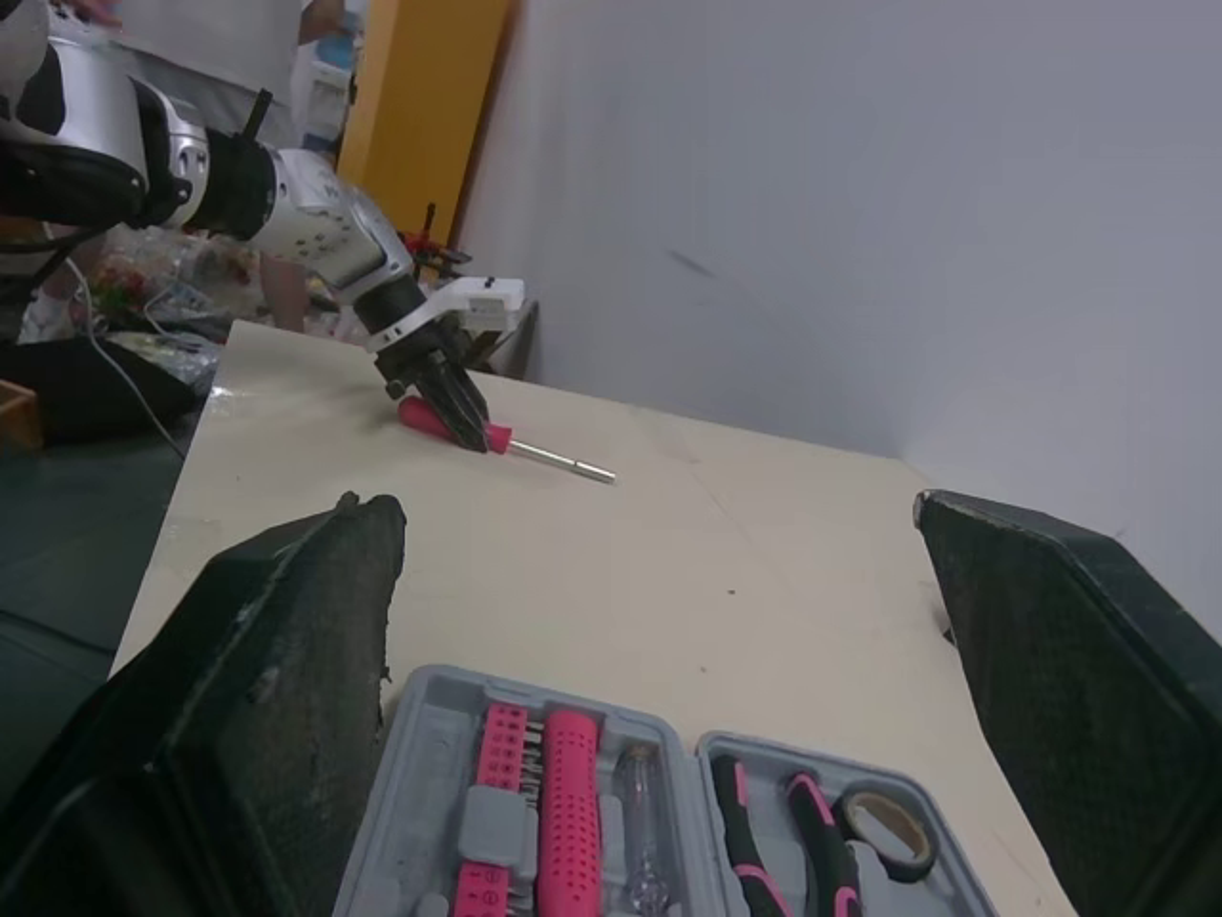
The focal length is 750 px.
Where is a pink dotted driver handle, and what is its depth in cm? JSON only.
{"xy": [569, 864], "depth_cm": 24.6}
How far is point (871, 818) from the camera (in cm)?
32.3
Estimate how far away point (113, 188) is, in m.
0.343
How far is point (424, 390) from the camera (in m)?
0.526
